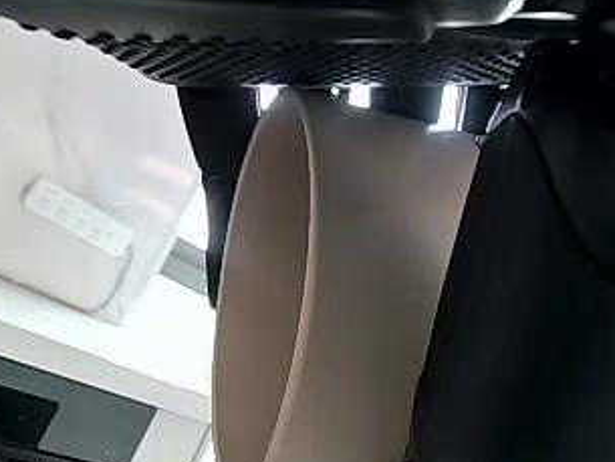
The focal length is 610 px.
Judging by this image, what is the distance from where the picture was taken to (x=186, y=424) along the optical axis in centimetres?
95.9

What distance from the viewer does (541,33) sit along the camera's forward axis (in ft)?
0.215

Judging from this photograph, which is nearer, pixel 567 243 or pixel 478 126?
pixel 567 243

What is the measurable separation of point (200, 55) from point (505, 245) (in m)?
0.048

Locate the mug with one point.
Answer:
(321,307)

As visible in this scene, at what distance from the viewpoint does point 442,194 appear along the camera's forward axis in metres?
0.104

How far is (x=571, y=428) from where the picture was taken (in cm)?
6.8

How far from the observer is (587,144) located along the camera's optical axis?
0.057 metres

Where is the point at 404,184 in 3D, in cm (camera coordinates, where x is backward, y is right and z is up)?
(-10.3, 1.7, 0.8)

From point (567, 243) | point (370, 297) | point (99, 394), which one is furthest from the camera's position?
point (99, 394)

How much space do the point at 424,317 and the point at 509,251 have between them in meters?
0.029

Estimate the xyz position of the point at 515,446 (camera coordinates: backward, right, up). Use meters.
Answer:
(-0.073, 0.025, -0.026)

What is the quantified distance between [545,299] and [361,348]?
0.037m

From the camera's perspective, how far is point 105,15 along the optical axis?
0.064 meters

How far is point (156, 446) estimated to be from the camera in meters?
0.938

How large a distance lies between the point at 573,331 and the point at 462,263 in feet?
0.060

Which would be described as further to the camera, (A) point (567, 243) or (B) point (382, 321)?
(B) point (382, 321)

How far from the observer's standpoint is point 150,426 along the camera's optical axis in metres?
0.930
